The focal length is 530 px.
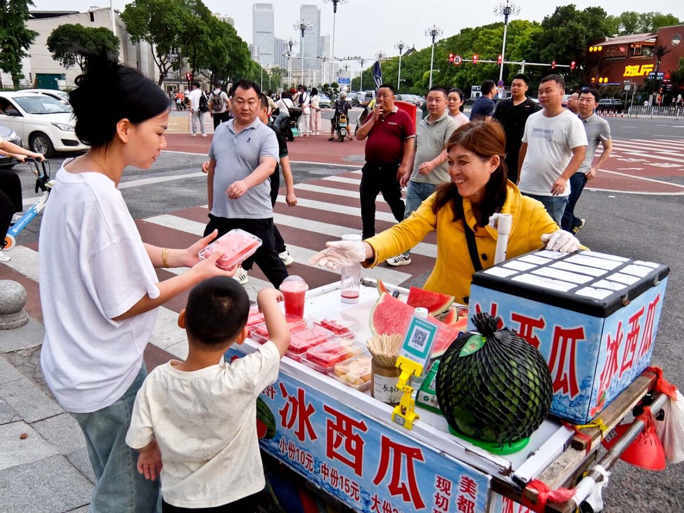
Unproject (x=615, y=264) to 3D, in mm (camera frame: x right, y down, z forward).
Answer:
(1034, 32, 2010)

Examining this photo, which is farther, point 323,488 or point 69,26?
point 69,26

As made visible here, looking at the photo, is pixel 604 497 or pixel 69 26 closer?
pixel 604 497

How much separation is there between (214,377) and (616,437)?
4.86 ft

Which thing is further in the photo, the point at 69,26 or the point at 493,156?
the point at 69,26

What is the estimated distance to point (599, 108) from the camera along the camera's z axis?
49875mm

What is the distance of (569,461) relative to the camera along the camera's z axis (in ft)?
5.15

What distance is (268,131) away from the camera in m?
4.52

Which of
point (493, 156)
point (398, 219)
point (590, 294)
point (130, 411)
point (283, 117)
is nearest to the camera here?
point (590, 294)

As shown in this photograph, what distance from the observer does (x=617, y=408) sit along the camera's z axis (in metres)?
1.81

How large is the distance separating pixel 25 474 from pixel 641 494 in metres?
3.33

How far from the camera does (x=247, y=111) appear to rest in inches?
173

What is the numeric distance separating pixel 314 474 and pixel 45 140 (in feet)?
48.4

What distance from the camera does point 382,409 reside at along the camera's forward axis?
1767 mm

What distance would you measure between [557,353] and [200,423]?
3.90 ft

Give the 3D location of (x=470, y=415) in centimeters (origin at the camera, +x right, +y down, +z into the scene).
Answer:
(36, 45, 151)

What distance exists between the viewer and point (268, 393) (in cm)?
225

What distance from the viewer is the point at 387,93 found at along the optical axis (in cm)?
641

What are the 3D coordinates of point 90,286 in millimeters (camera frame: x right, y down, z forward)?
(-811, 95, 1716)

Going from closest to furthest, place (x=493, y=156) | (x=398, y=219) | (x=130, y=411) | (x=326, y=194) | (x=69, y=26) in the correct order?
1. (x=130, y=411)
2. (x=493, y=156)
3. (x=398, y=219)
4. (x=326, y=194)
5. (x=69, y=26)

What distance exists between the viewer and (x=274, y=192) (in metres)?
7.04

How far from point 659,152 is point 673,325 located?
16.6 meters

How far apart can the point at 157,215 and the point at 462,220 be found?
6994 millimetres
